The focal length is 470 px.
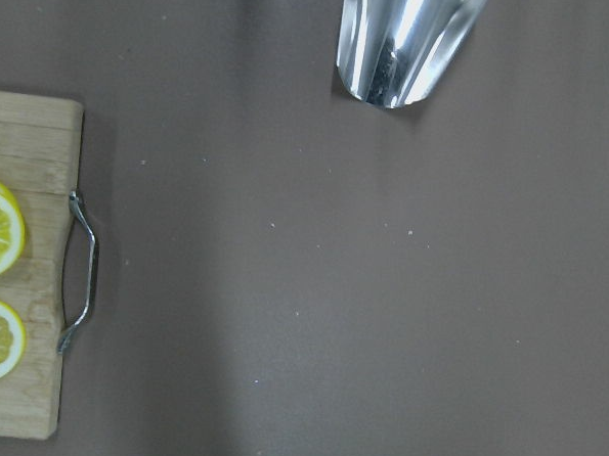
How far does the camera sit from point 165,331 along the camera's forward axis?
0.354 meters

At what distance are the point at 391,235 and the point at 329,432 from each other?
0.525ft

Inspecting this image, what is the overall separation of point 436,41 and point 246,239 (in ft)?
0.638

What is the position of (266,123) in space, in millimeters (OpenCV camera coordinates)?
(-28, -77, 345)

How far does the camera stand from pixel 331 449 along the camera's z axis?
1.207 ft

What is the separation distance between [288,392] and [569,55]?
0.332m

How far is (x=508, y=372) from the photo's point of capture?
14.58 inches

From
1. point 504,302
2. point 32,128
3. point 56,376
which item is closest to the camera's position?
point 32,128

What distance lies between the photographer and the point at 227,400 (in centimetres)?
36.1

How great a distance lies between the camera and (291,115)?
1.132ft

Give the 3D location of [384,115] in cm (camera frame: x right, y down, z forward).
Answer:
(5.9, -8.4, 34.9)

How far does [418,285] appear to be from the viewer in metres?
0.361

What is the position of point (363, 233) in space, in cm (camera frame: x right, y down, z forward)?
(4.5, 0.4, 35.5)

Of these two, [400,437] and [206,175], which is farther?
[400,437]

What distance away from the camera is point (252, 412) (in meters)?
0.362

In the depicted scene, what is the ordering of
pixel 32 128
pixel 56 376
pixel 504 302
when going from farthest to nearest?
pixel 504 302, pixel 56 376, pixel 32 128

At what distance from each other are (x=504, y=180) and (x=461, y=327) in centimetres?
11.8

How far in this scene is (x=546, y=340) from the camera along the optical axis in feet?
1.213

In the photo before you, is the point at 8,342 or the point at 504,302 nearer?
the point at 8,342

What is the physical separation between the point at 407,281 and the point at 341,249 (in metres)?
0.057

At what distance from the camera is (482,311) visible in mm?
365

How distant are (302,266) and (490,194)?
15.3cm

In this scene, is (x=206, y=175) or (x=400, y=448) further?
(x=400, y=448)
